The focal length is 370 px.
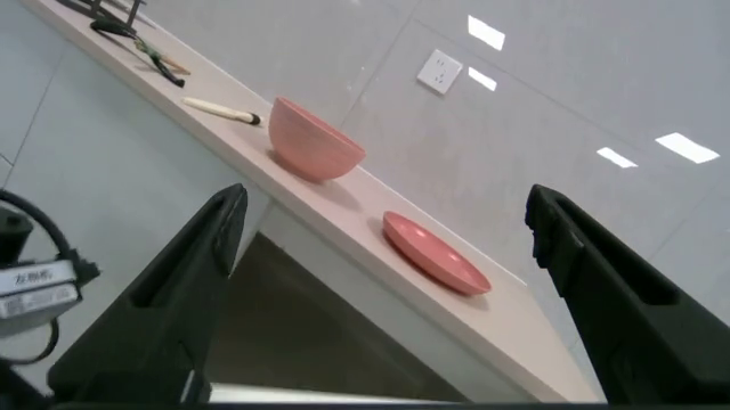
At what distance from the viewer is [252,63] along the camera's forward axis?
109.5 cm

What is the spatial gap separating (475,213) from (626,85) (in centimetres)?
43.4

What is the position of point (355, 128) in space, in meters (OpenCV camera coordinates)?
(-0.016, -0.206, 1.010)

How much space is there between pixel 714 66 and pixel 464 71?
19.95 inches

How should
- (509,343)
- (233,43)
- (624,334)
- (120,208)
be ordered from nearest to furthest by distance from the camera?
(624,334)
(509,343)
(120,208)
(233,43)

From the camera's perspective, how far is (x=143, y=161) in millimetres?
483

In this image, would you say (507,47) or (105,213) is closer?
(105,213)

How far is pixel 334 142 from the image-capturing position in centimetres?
45.4

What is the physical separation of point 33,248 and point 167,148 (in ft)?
0.955

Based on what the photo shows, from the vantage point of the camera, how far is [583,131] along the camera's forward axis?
0.850m

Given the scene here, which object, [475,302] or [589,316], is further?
[475,302]

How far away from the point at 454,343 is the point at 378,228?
0.598ft

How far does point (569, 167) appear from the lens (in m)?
0.862

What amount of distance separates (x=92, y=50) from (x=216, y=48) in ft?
2.303

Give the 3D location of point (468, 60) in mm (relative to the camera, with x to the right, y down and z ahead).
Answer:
(265, -355, 918)

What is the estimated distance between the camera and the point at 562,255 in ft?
0.334

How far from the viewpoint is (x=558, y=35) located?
0.855m

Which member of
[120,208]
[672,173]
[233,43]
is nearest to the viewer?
[120,208]

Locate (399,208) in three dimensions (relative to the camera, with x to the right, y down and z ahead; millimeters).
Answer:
(83, 10, 809)

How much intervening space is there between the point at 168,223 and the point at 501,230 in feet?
2.411

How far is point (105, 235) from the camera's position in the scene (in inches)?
20.01

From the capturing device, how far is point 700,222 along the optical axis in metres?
0.793

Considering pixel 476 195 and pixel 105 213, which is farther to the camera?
pixel 476 195
